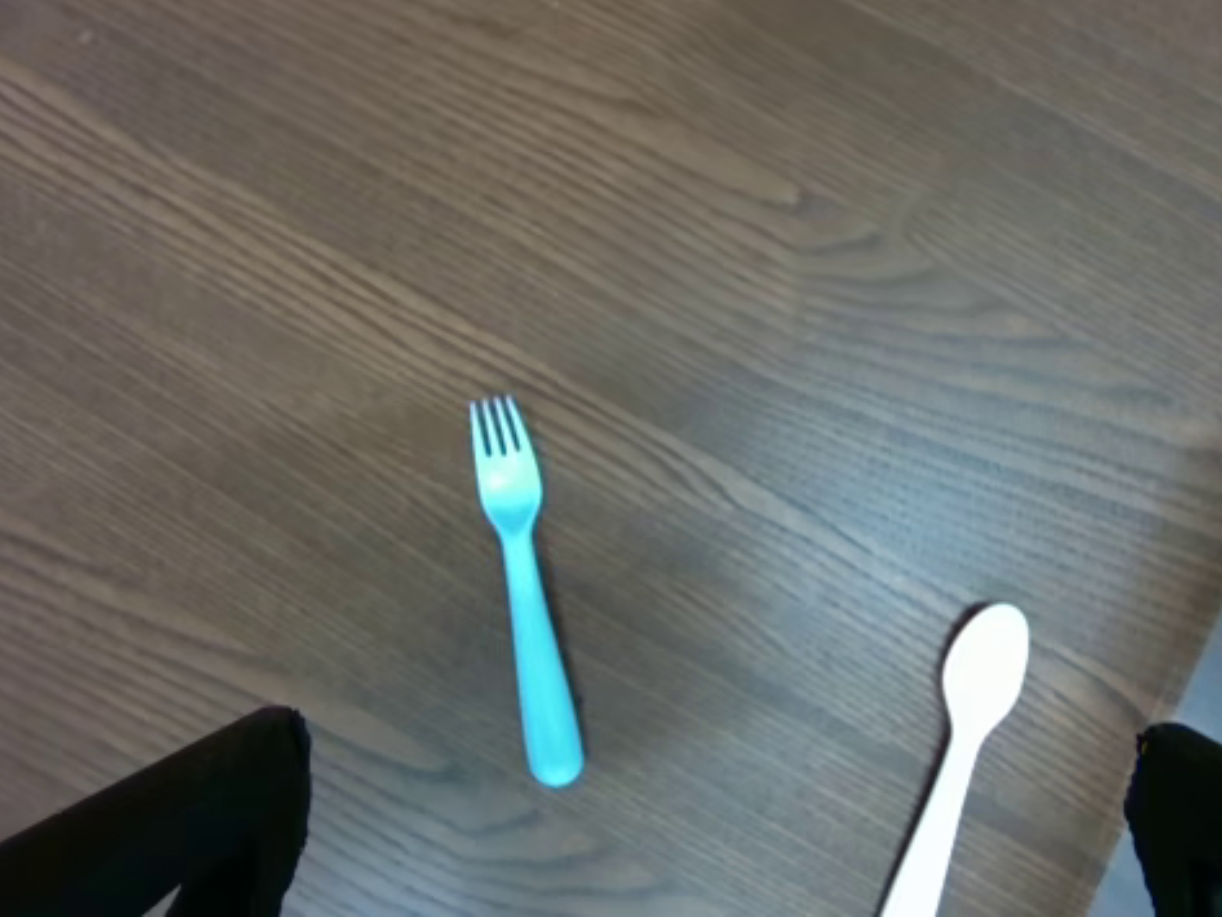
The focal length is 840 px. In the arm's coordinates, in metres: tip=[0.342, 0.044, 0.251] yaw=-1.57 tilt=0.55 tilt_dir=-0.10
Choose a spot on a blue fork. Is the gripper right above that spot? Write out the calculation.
Blue fork: pixel (507, 466)
Going straight down, the gripper lands at: (682, 591)
Offset right in the image ≈ -0.073 m
Offset up in the image ≈ 0.051 m
Image right, in the arm's axes = (cos(yaw), sin(yaw)) = (cos(-1.57), sin(-1.57)) = (0.001, -1.000)
Image up, in the arm's axes = (-sin(yaw), cos(yaw)) = (1.000, 0.001)
Move = offset right * image right + offset up * image up = -0.073 * (0.001, -1.000) + 0.051 * (1.000, 0.001) = (0.051, 0.073) m
Goal = tip + move = (0.342, 0.044) + (0.051, 0.073) = (0.393, 0.117) m
Distance to move = sqrt(0.051^2 + 0.073^2) = 0.089 m
Lined up (within 0.02 m)? 0.089 >= 0.02, so no
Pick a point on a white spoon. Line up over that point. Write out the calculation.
White spoon: pixel (985, 667)
Going straight down, the gripper lands at: (682, 591)
Offset right in the image ≈ 0.125 m
Offset up in the image ≈ -0.029 m
Image right, in the arm's axes = (cos(yaw), sin(yaw)) = (cos(-1.57), sin(-1.57)) = (0.001, -1.000)
Image up, in the arm's axes = (-sin(yaw), cos(yaw)) = (1.000, 0.001)
Move = offset right * image right + offset up * image up = 0.125 * (0.001, -1.000) + (-0.029) * (1.000, 0.001) = (-0.029, -0.125) m
Goal = tip + move = (0.342, 0.044) + (-0.029, -0.125) = (0.313, -0.081) m
Distance to move = sqrt((-0.029)^2 + (-0.125)^2) = 0.128 m
Lined up already (within 0.02 m)? 0.128 >= 0.02, so no
